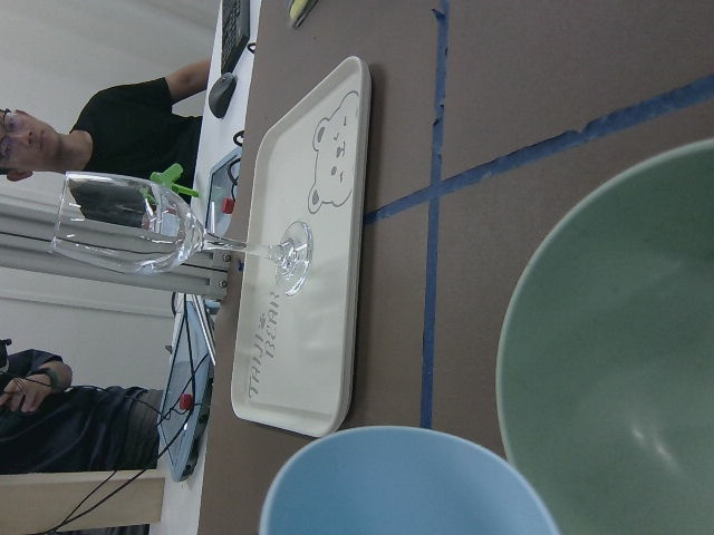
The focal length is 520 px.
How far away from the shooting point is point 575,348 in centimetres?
18.8

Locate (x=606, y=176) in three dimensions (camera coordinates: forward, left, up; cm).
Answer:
(22.7, -10.9, 4.1)

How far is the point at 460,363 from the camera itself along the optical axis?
0.284 metres

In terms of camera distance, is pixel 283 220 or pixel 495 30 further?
pixel 283 220

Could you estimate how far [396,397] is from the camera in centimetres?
32.7

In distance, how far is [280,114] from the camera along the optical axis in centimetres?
59.4

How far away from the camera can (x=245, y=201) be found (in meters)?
0.642

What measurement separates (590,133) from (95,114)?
171.9 centimetres

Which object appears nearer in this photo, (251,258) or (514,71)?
(514,71)

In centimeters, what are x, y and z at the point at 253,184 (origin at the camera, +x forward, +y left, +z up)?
(63.0, 12.6, 10.5)

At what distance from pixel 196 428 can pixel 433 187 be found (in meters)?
0.775

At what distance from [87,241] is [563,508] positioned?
0.363 m

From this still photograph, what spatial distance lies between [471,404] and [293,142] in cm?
35.6

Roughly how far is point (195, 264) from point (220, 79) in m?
0.745

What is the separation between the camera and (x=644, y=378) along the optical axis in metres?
0.184

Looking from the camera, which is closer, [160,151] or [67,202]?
[67,202]

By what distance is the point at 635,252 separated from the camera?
0.177 meters

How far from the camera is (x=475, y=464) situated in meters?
0.163

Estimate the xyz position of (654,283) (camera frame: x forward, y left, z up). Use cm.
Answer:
(18.2, -10.4, -0.5)

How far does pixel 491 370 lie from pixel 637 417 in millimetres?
87

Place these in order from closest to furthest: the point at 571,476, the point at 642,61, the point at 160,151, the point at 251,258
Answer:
the point at 571,476
the point at 642,61
the point at 251,258
the point at 160,151

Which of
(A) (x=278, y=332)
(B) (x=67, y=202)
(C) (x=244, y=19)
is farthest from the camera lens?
(C) (x=244, y=19)

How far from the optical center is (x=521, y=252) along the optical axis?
26.1 centimetres
